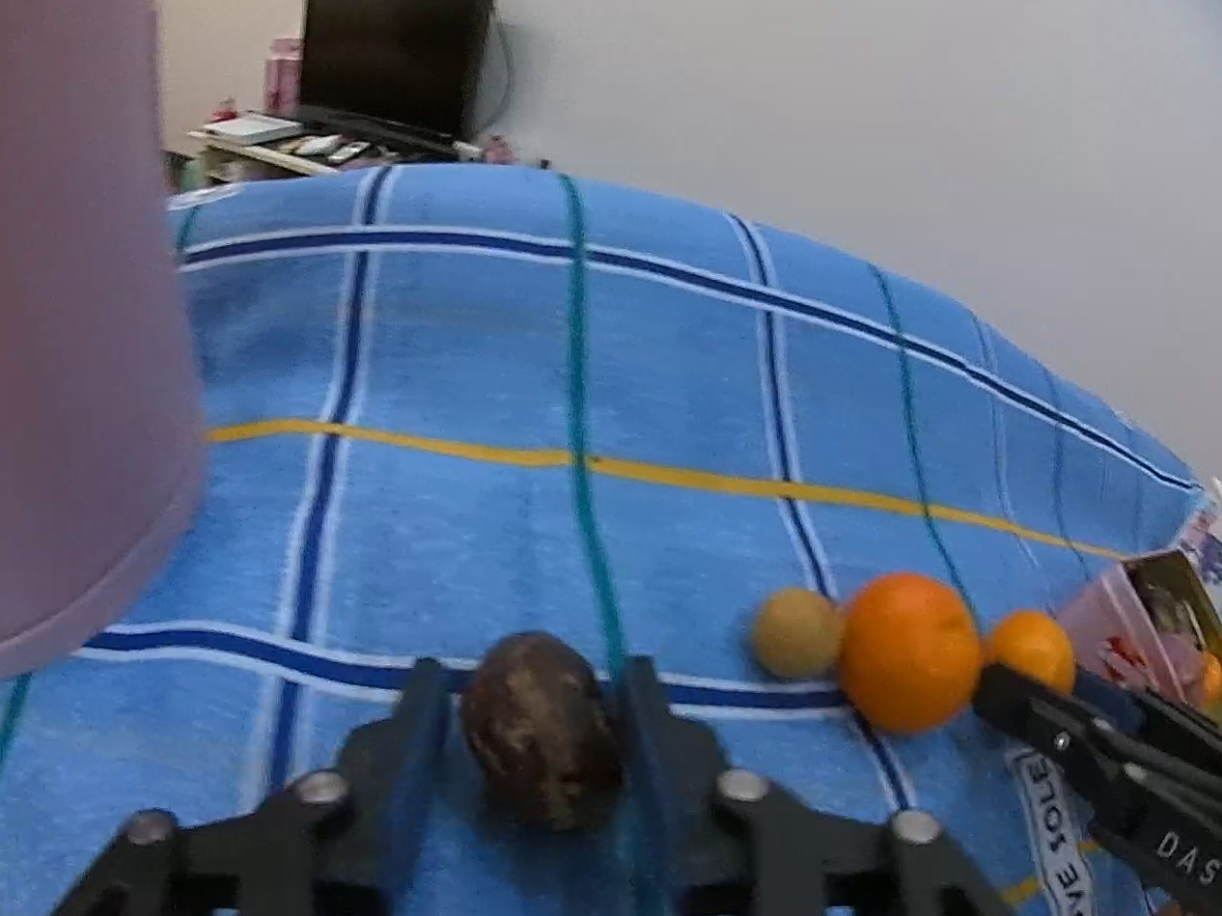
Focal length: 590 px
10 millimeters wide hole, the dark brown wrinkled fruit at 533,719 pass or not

no

